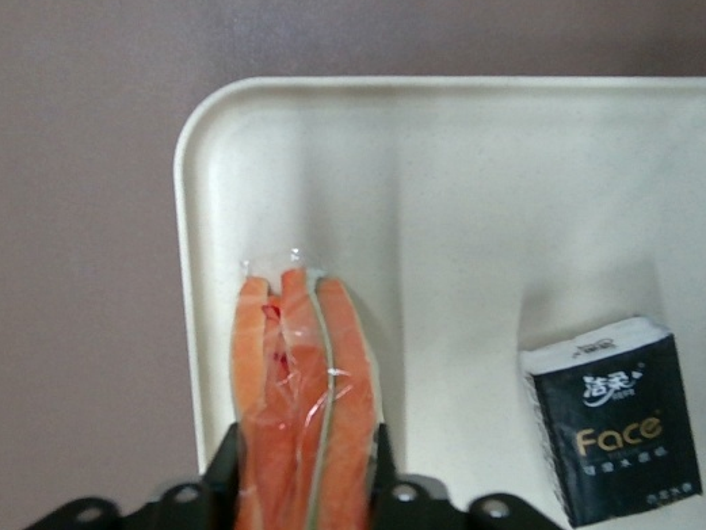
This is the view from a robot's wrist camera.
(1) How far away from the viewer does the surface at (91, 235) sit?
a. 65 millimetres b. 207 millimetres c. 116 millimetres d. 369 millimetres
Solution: b. 207 millimetres
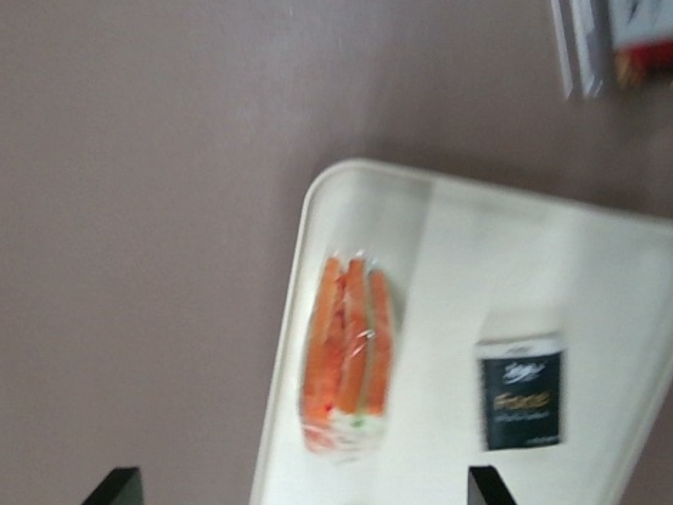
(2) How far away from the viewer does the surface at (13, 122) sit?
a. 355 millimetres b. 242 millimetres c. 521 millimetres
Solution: a. 355 millimetres
